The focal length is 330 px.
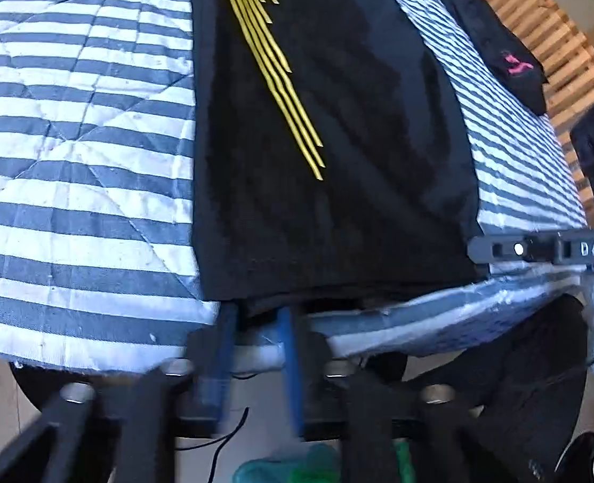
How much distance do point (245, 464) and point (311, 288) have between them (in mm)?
603

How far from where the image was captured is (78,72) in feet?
0.40

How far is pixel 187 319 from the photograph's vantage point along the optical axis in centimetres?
11.4

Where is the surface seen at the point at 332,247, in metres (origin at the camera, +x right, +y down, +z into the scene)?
(0.017, 0.003, 0.151)

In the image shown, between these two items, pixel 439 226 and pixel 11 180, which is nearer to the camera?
pixel 11 180

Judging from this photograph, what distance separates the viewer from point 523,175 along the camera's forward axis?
355mm

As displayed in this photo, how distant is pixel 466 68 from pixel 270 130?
398mm

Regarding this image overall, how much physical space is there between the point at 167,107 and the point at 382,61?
0.19 metres

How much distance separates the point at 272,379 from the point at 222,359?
1.976 feet

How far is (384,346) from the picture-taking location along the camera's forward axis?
0.15 metres

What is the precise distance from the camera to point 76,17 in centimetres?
12.7

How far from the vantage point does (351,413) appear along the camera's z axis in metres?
0.07

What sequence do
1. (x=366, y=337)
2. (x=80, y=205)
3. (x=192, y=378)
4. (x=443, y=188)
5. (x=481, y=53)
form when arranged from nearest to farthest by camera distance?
1. (x=192, y=378)
2. (x=80, y=205)
3. (x=366, y=337)
4. (x=443, y=188)
5. (x=481, y=53)

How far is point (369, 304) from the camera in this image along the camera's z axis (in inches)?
5.96

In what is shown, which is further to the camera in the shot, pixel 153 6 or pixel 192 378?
pixel 153 6

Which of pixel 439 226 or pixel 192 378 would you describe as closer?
pixel 192 378

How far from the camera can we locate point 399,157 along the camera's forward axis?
0.21m

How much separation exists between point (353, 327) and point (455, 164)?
0.548ft

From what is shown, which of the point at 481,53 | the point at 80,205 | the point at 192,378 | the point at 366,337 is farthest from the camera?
the point at 481,53

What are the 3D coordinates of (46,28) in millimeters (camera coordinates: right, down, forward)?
(-141, -122, 116)

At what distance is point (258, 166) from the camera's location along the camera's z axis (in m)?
0.15

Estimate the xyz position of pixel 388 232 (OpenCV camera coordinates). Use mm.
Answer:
(51, -4, 177)

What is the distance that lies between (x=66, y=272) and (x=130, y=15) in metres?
0.16
